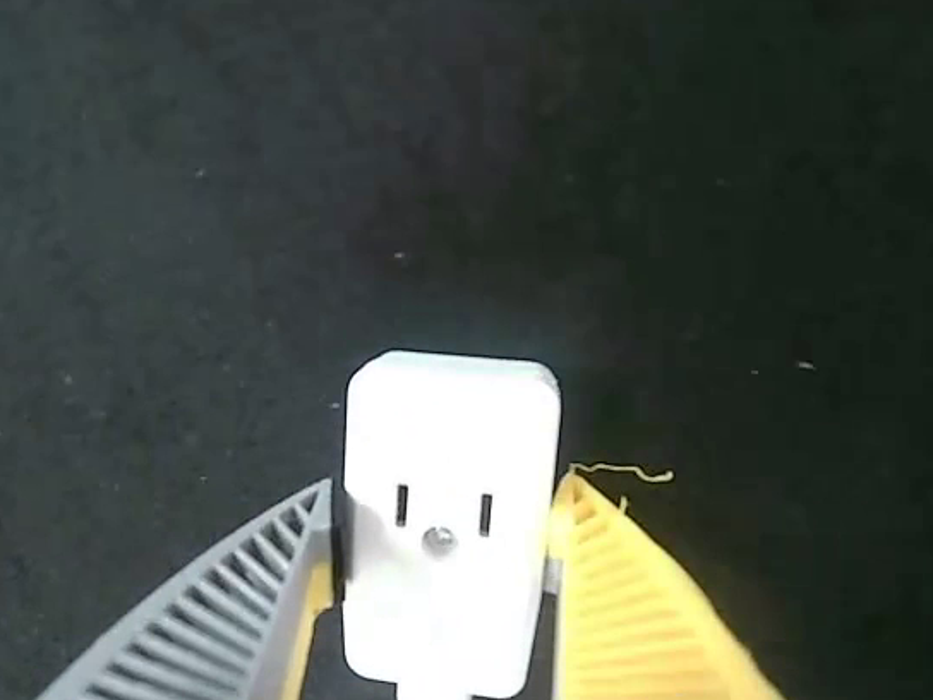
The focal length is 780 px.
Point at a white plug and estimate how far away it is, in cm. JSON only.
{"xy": [453, 436], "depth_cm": 11.4}
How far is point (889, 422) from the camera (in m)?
0.13
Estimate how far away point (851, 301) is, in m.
0.13
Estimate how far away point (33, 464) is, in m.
0.16
